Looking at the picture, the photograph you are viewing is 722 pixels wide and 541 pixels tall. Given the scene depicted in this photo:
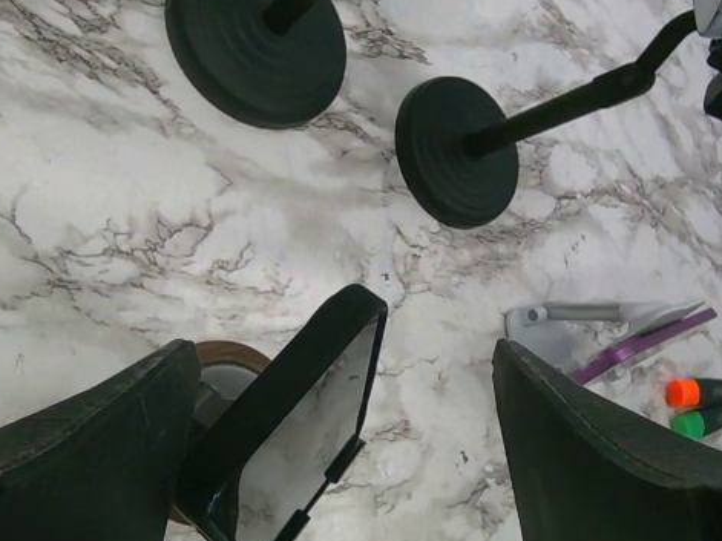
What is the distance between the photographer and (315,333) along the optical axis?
15.0cm

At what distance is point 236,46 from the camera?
13.16 inches

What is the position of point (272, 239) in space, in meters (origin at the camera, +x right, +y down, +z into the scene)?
(-0.052, -0.018, 0.351)

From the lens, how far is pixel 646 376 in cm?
55.5

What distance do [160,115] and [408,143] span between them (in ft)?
0.535

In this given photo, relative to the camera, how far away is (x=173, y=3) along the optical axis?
324 mm

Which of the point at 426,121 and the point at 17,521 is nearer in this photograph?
the point at 17,521

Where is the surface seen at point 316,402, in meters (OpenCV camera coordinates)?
(-0.012, 0.035, 0.159)

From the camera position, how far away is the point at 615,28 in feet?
2.003

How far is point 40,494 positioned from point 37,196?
0.243 metres

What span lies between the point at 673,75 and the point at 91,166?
2.087ft

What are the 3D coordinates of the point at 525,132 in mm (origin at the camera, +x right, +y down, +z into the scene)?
(107, -90, 391)

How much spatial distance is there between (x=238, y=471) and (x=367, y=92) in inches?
12.68

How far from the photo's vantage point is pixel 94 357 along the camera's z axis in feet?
0.944

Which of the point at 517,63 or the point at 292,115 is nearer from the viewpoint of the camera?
the point at 292,115

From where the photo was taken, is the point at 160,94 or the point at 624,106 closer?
the point at 160,94

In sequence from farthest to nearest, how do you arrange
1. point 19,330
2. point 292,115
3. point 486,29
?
point 486,29
point 292,115
point 19,330

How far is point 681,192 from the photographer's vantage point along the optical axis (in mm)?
643

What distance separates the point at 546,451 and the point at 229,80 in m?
0.287

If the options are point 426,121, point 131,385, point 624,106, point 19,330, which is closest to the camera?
point 131,385

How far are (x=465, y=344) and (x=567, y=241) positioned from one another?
15.5cm

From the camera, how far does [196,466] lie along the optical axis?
131 millimetres

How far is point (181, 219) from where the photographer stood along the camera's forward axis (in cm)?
32.2
